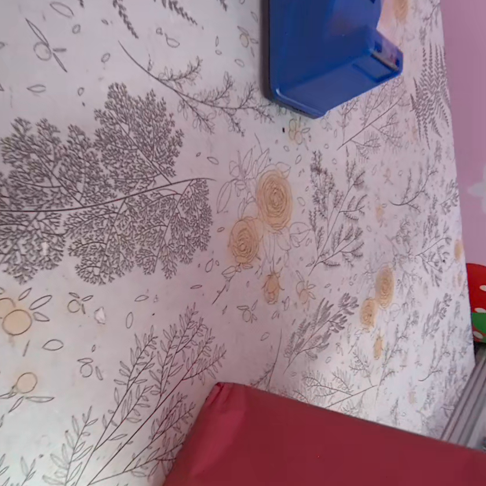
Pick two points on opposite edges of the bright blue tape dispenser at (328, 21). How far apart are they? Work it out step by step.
Real span: about 6.4 cm
Opposite edges: (267, 21), (378, 21)
Apparent span = 378 - 267 = 111 px
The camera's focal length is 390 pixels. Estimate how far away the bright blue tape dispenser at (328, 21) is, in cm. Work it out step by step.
Depth = focal length * real span / apparent span = 390 * 6.4 / 111 = 22.5 cm
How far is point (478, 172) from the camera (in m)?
0.55
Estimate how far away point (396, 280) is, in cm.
40.0
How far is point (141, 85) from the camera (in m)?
0.20
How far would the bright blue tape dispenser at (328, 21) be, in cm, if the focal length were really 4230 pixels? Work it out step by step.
Depth = focal length * real span / apparent span = 4230 * 6.4 / 111 = 243.9 cm
